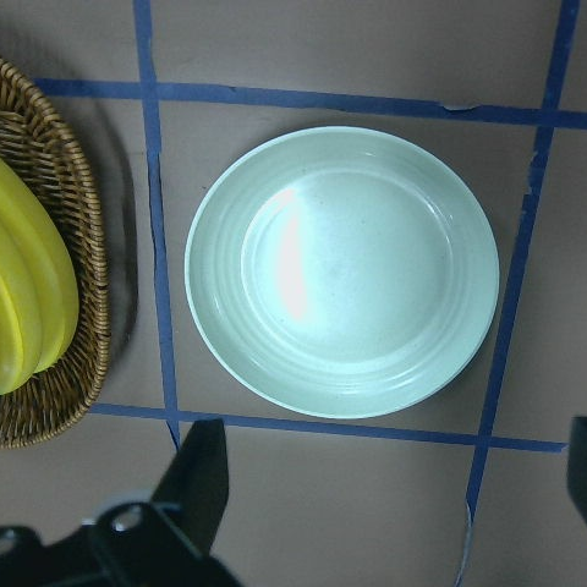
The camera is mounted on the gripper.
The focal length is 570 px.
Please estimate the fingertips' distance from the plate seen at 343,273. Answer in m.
Roughly 0.224 m
